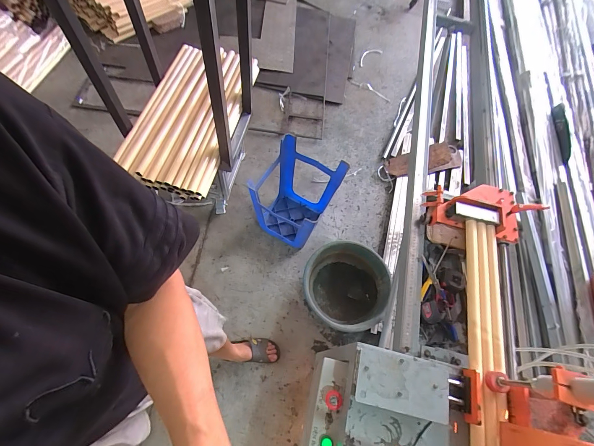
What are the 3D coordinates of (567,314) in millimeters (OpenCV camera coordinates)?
(1298, 437, 1427)

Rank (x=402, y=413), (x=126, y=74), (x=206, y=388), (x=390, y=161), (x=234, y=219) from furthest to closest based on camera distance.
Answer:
(x=126, y=74), (x=390, y=161), (x=234, y=219), (x=402, y=413), (x=206, y=388)

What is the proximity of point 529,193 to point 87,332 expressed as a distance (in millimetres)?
2273

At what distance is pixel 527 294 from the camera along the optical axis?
1.545 m

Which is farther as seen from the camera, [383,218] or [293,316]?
[383,218]

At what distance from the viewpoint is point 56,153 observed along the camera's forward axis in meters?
0.193

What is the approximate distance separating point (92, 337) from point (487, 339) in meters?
0.820

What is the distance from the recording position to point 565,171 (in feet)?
6.499

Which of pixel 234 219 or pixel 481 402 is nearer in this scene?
pixel 481 402

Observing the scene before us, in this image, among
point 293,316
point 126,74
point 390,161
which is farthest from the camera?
point 126,74

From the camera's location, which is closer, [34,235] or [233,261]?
[34,235]

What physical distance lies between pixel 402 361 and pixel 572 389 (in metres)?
0.282

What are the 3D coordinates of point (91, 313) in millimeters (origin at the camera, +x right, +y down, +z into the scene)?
(-177, 78, 256)

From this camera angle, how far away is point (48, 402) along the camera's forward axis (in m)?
0.240

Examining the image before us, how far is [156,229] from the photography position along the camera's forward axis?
0.959 feet

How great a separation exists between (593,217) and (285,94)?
2.117 meters

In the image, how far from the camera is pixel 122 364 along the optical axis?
0.363 meters

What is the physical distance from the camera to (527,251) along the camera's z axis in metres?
1.675

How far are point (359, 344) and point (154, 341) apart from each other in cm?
51.4

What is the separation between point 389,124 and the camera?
85.50 inches

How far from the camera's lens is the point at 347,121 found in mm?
2116

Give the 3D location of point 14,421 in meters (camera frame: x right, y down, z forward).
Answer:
(-0.207, 0.145, 0.218)

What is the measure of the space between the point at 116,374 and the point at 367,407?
51.9 centimetres
